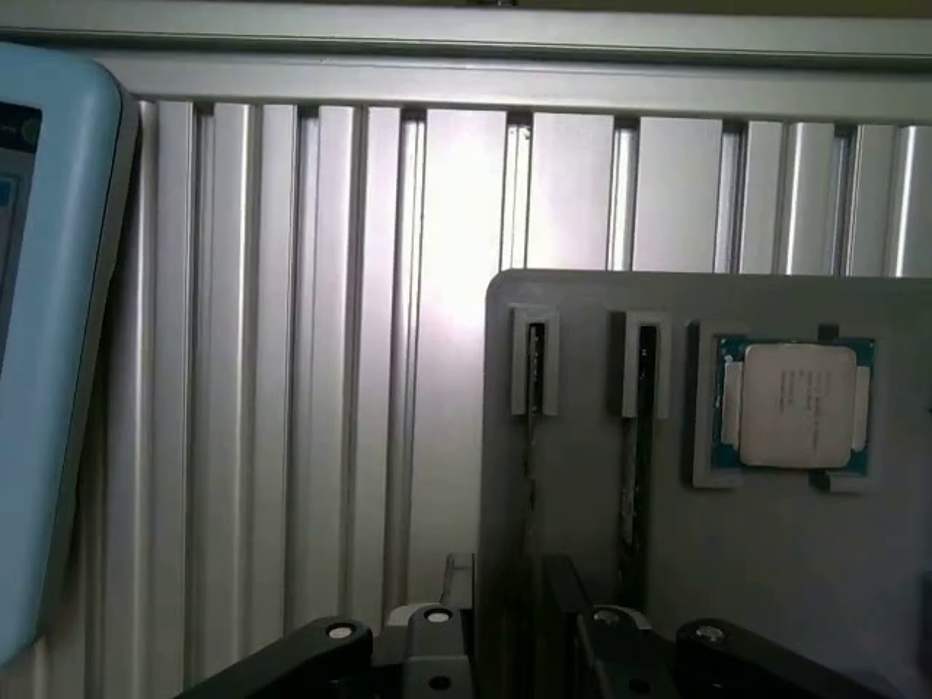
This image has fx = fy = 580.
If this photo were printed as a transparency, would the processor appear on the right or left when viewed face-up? right
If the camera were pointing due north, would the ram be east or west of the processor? west
